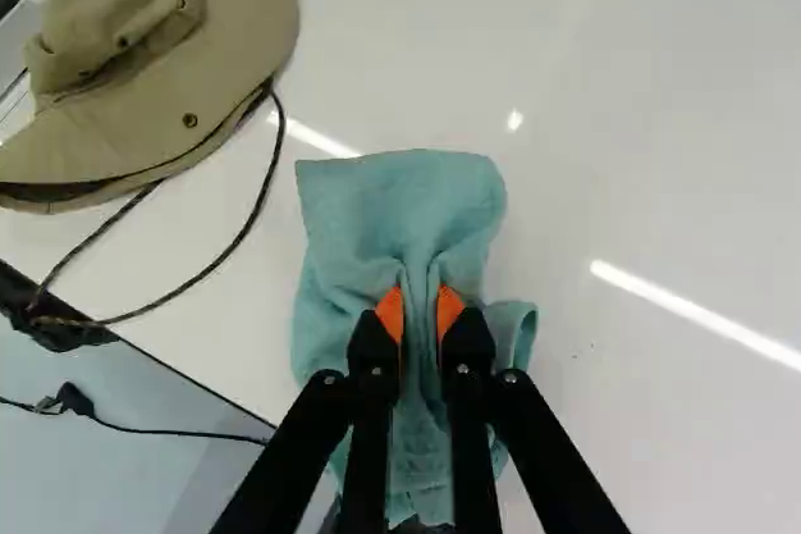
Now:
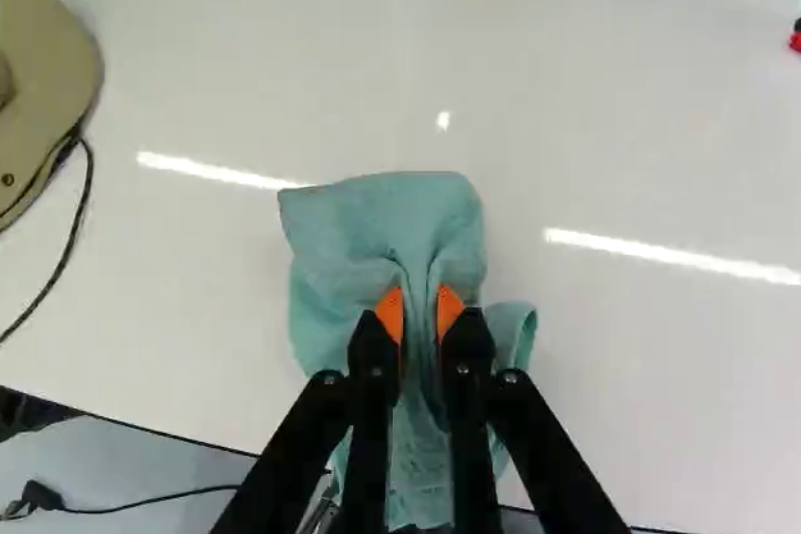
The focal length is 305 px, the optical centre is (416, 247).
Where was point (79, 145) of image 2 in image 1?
[270, 100]
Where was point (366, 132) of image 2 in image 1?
[596, 165]
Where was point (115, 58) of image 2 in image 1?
[313, 8]
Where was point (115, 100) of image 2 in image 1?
[312, 58]
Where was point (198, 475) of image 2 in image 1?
[223, 423]
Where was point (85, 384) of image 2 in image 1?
[255, 382]
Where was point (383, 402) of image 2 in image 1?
on the gripper
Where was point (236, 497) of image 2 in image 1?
on the gripper
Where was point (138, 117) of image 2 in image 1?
[338, 84]
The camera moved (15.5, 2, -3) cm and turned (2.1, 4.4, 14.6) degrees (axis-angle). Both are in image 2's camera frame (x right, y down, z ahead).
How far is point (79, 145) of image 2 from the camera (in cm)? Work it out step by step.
Match in image 1: (270, 100)
Lens distortion: too large to triangulate
Depth ~ 29.0 cm
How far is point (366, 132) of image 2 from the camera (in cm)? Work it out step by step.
Match in image 1: (596, 165)
Lens distortion: small
Without the rotation = (596, 165) rotated by (-2.1, -4.4, -14.6) degrees = (541, 142)
Parallax in x = 541 - 366 = 175 px
Pixels from centre = 541 - 416 = 125 px
Depth = (focal length * move right - pixels from centre * move ahead) / parallax = (305 * 15.5 - 125 * (-3)) / 175 = (4727.5 - (-375)) / 175 = 5102.5 / 175 = 29.2 cm
